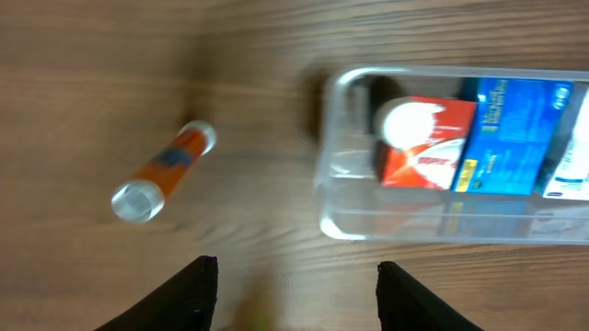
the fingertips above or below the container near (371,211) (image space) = below
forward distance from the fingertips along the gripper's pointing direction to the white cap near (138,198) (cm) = 8
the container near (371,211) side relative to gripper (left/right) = right
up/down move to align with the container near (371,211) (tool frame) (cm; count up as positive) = -8
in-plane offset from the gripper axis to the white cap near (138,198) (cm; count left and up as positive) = 9, -2
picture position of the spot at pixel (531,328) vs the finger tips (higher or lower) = lower
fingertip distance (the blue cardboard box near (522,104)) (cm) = 27
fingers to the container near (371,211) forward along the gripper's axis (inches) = 6
